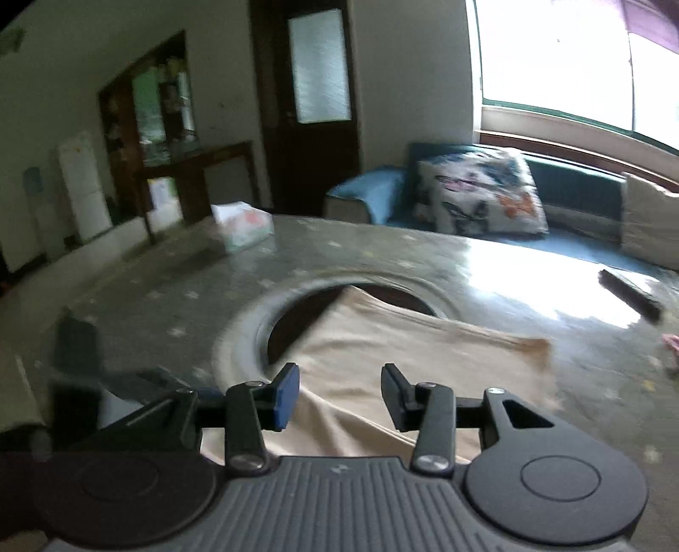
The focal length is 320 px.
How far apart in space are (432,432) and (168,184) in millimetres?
4940

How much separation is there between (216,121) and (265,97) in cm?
55.1

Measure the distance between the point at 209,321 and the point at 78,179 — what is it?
14.127 feet

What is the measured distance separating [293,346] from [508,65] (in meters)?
2.751

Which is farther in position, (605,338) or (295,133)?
(295,133)

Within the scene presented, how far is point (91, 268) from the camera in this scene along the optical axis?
297.1cm

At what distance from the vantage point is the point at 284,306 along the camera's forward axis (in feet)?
1.503

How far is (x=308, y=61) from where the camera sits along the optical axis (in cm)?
210.4

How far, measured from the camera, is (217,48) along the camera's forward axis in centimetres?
198.0

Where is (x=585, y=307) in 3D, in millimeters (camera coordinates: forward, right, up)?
(384, 385, -19)

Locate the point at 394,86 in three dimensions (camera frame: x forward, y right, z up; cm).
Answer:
(169.9, 35.4, 134.4)

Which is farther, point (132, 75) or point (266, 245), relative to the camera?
point (132, 75)

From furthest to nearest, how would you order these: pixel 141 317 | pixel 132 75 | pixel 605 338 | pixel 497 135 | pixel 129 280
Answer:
pixel 132 75 → pixel 497 135 → pixel 129 280 → pixel 141 317 → pixel 605 338

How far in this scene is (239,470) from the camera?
2.03 inches

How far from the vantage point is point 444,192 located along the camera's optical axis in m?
1.452

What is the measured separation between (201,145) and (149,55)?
1578 millimetres

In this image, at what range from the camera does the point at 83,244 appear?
3.176m

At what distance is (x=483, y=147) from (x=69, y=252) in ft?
15.465

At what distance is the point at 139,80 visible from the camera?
2876mm

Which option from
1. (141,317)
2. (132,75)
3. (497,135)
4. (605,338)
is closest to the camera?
(605,338)

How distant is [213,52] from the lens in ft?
6.611

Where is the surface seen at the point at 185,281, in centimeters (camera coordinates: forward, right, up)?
(54.2, -28.7, 2.5)

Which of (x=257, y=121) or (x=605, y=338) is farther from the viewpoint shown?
(x=257, y=121)
